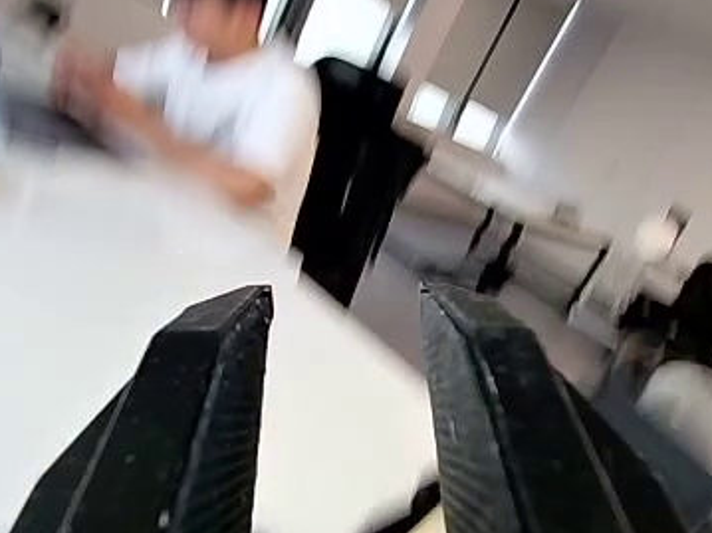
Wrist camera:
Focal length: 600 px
**Compute the norm of the vector from pixel x=478, y=327 to pixel x=60, y=466. Measure in centimetres. Number only.**
5

**Are the camera and pixel x=478, y=327 more than 3.1 centimetres apart? (Y/N)**
Y

**Estimate the distance from the camera to pixel x=60, y=466. Measure in centimetres. Number only.**
6

